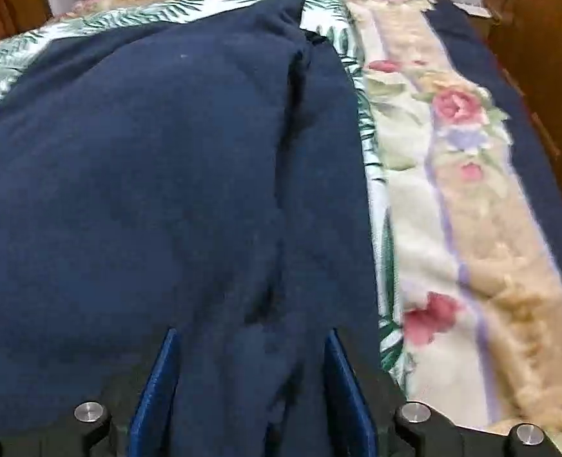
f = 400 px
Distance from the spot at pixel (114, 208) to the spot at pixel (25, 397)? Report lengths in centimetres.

I get 8.5 centimetres.

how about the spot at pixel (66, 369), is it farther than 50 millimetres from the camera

yes

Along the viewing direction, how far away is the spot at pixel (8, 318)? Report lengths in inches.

Close to 5.1 inches.

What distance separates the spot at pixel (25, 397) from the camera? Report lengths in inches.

The spot at pixel (25, 397) sits about 4.5 inches away.

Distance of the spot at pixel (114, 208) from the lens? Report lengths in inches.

About 6.3 inches.

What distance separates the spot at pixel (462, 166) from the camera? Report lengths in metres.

It's 0.590 metres away.

